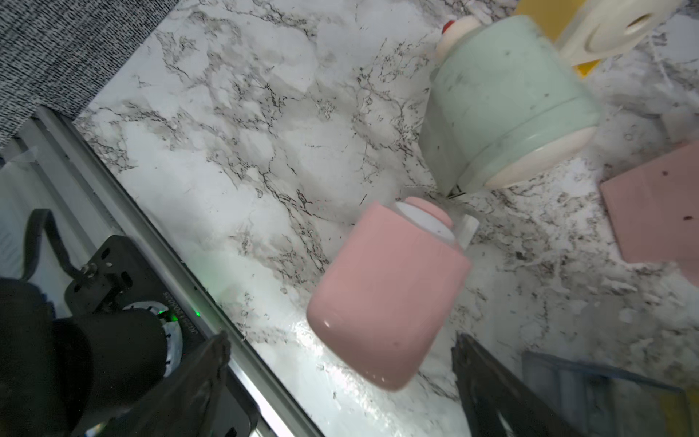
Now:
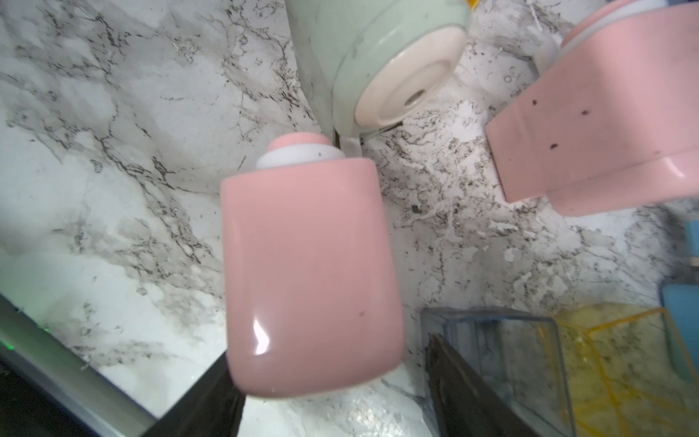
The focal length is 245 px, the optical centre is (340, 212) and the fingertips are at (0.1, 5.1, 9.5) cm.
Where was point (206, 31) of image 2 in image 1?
[341, 94]
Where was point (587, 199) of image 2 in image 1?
out of view
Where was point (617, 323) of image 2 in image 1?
out of view
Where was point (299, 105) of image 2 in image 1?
[412, 155]
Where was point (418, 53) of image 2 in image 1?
[554, 147]
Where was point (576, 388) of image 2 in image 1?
out of view
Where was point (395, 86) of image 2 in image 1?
[528, 167]
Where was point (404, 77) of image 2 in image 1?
[538, 161]
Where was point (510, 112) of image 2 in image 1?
[634, 177]
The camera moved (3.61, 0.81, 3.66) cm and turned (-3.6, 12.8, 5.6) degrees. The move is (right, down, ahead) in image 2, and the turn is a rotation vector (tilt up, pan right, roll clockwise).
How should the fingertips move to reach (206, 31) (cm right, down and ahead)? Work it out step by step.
In image 1: (341, 94)
Lens distortion: small
With the camera's turn undone = (341, 94) rotated by (3.6, -12.8, -5.6) degrees = (271, 74)
Parallax in x = 271 - 206 = 65 px
Pixels from centre = 271 - 340 = -69 px
Depth = (focal length × move right - pixels from centre × move ahead) / parallax = (245 × 3.61 - (-69) × 3.66) / 65 = (884.45 - (-252.54)) / 65 = 1136.99 / 65 = 17.5 cm
Right of the camera ≈ -9.6 cm
Down from the camera ≈ -12.1 cm
From the fingertips = (right, down, depth) - fingertips = (-9.6, -12.1, 17.5) - (0.1, 5.1, 9.5) = (-9.7, -17.2, 8.0) cm
Between the fingers? no
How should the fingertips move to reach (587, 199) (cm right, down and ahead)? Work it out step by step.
In image 1: out of view, so can't triangulate
Depth ≈ 10.6 cm
Right of the camera = (x - centre x) × depth / focal length = (587 - 340) × 10.6 / 245 = 10.7 cm
Down from the camera = (y - centre y) × depth / focal length = (199 - 212) × 10.6 / 245 = -0.6 cm
From the fingertips = (right, down, depth) - fingertips = (10.7, -0.6, 10.6) - (0.1, 5.1, 9.5) = (10.6, -5.7, 1.1) cm
Between the fingers? no
